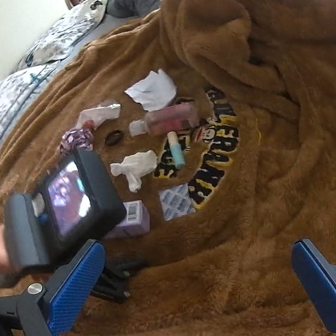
far object the pink bottle at (170, 117) vs the brown fleece blanket at (319, 164): the pink bottle
the flat white paper at (153, 90) depth from viewpoint: 17.9 in
nearer item, the surface at (78, 3) vs the surface at (178, 325): the surface at (178, 325)
the surface at (229, 233) depth (from camera): 10.2 in
the surface at (239, 276) distance to camera: 8.2 in
farther object (the surface at (160, 120) | the surface at (327, 229)): the surface at (160, 120)
camera-to-surface at (323, 14) distance: 8.2 in
